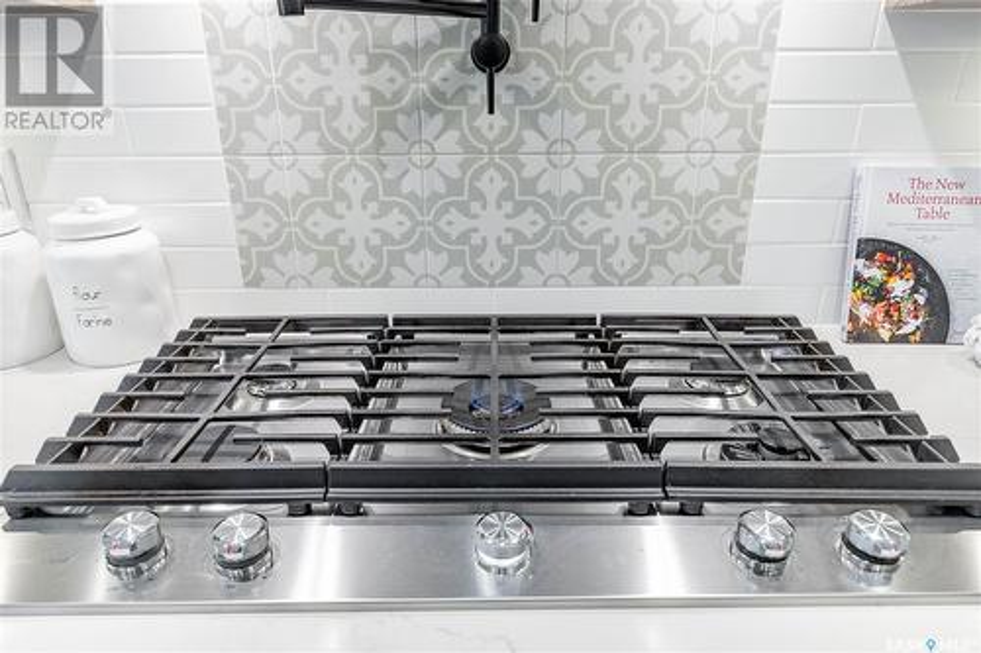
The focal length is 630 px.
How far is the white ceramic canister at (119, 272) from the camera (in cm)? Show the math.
Endpoints: (98, 196), (98, 367)
Physical size ≈ 23.0 cm
Size in the image = 367 - 196 = 171 px
Depth = focal length * physical size / size in the image = 630 * 23.0 / 171 = 84.7 cm
